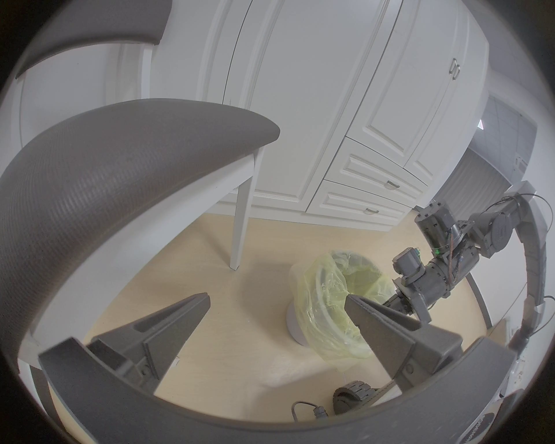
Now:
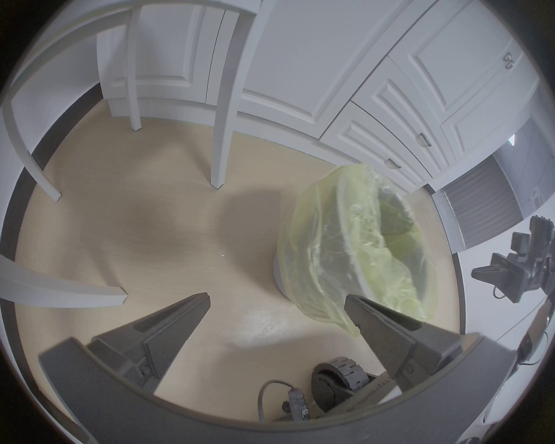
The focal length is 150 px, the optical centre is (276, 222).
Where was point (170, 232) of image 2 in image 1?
hidden
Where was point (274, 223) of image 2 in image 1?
[282, 289]
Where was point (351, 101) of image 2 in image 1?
[324, 179]
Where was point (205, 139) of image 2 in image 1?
[217, 228]
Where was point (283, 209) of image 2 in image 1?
[286, 277]
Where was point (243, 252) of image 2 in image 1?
[263, 316]
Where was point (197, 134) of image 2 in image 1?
[210, 224]
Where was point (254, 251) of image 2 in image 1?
[271, 314]
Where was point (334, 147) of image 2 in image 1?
[319, 213]
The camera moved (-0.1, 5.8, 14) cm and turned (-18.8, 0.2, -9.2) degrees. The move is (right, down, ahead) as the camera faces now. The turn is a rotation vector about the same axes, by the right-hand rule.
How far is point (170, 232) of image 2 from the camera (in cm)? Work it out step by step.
Match in image 1: hidden, so can't triangulate
Estimated depth: about 27.7 cm
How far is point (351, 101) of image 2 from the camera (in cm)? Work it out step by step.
Match in image 1: (324, 179)
Lens distortion: too large to triangulate
Estimated depth: about 35.0 cm
